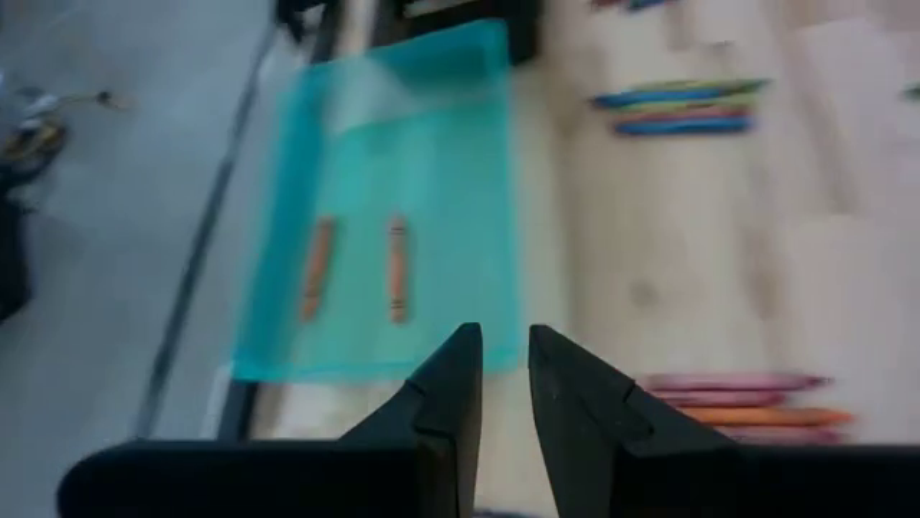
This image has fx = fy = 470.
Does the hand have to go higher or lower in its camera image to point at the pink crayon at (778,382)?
The answer is down.
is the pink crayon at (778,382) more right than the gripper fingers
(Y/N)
Y.
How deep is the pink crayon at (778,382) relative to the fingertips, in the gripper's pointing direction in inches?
Looks like 4.8 in.
